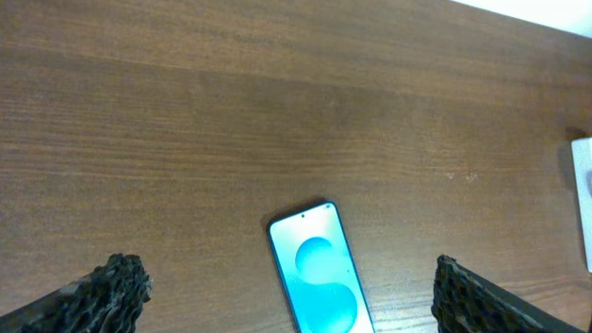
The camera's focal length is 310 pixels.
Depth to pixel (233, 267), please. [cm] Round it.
28 centimetres
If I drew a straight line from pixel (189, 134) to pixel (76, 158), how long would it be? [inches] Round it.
4 inches
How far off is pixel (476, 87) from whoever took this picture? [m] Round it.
0.43 metres
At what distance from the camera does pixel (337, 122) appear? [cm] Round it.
34 centimetres
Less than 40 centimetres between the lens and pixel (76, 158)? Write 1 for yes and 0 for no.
1
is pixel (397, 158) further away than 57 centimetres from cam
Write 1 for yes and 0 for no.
0
